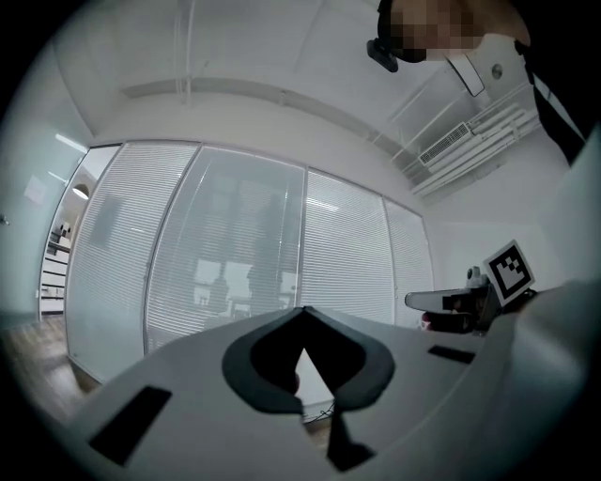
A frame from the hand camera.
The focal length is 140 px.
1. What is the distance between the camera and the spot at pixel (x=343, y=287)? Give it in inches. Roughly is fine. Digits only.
44
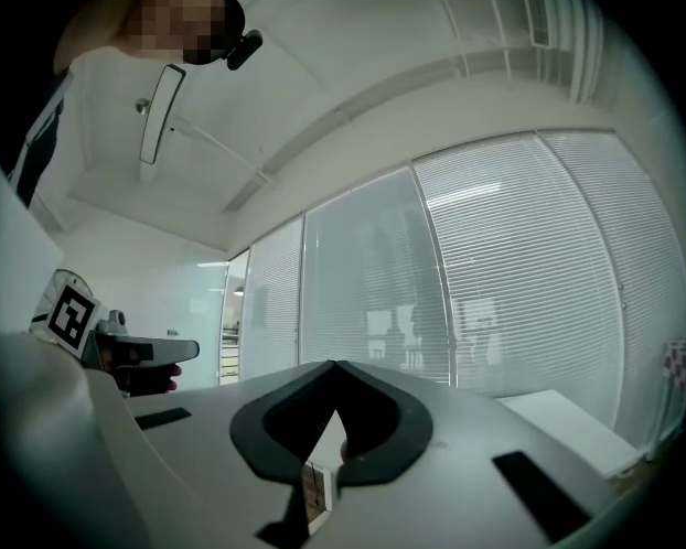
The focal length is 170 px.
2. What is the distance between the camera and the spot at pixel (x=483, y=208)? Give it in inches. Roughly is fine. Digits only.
29
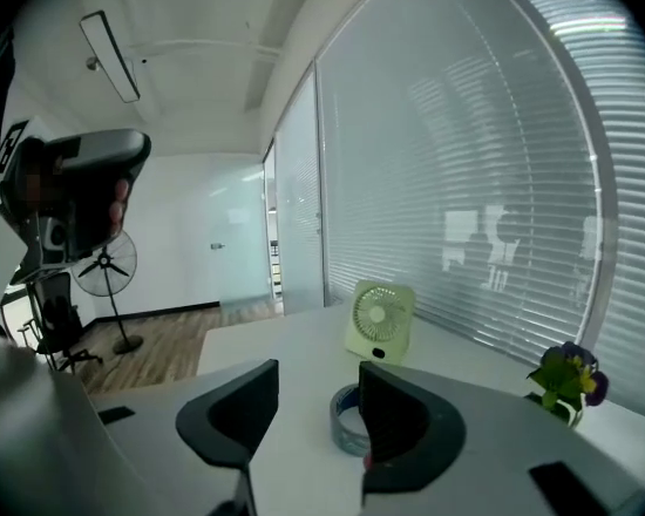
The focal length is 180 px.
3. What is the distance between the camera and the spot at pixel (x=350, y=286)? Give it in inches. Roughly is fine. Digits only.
33
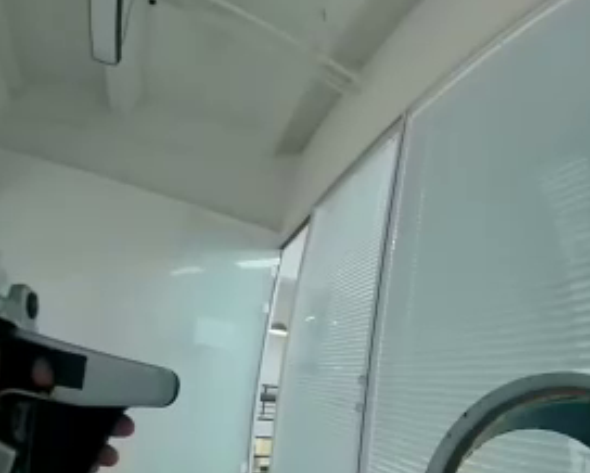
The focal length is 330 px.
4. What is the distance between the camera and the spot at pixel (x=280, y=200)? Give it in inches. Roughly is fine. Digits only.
122
